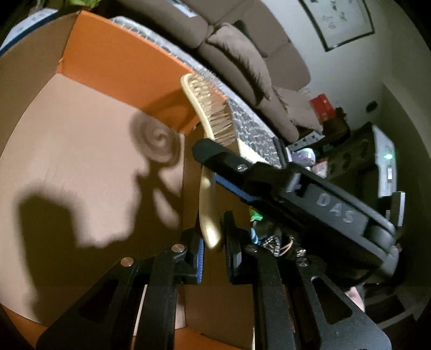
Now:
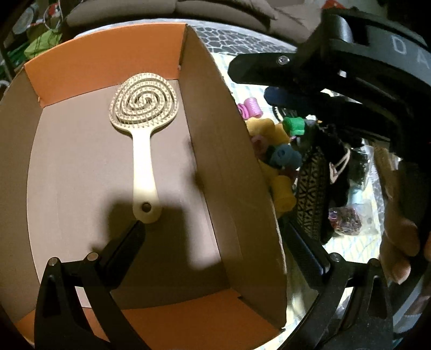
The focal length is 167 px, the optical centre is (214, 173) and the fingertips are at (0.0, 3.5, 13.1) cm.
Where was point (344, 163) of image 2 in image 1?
[286, 249]
